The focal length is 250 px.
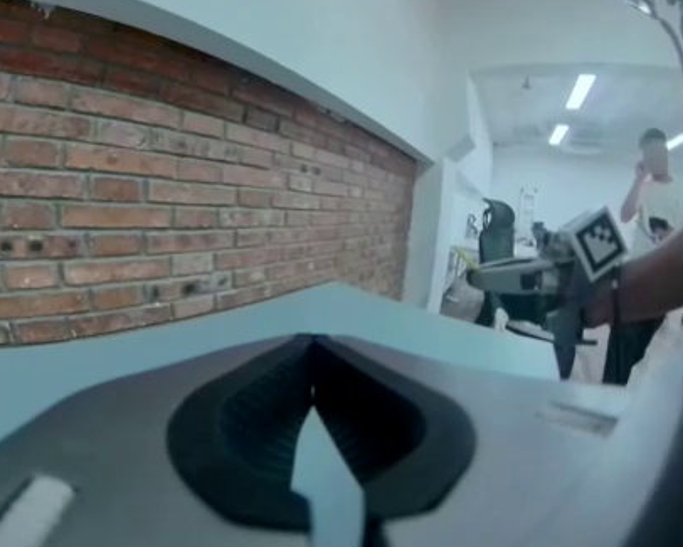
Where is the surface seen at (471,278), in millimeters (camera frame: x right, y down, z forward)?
(165, 10, 316)

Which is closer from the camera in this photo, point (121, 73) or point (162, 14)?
point (162, 14)

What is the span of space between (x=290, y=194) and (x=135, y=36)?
589 millimetres

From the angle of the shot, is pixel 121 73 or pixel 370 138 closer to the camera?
pixel 121 73

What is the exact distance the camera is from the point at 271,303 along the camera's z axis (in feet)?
2.525

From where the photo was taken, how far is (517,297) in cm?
30.5

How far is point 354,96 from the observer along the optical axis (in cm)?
68.2

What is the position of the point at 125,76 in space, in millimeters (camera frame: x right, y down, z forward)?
(-418, -370, 295)

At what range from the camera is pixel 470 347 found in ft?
2.084

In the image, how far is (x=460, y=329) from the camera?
28.98 inches

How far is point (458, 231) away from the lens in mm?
3621

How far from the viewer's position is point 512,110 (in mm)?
3433

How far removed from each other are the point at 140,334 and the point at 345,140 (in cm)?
93.3

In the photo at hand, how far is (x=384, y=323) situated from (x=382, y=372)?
2.208 feet

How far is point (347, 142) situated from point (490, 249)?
872 mm

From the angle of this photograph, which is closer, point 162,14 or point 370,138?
point 162,14

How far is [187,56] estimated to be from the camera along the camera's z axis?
37.4 cm

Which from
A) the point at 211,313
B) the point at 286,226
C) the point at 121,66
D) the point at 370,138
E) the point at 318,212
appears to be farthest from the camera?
the point at 370,138

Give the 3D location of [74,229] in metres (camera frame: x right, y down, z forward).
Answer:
(-0.493, -0.057, 0.323)

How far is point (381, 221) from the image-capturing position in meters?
1.318

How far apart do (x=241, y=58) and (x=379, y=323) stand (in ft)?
2.504

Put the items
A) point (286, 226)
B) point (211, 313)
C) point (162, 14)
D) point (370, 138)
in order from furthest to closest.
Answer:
point (370, 138), point (286, 226), point (211, 313), point (162, 14)

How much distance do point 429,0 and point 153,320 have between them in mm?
2258
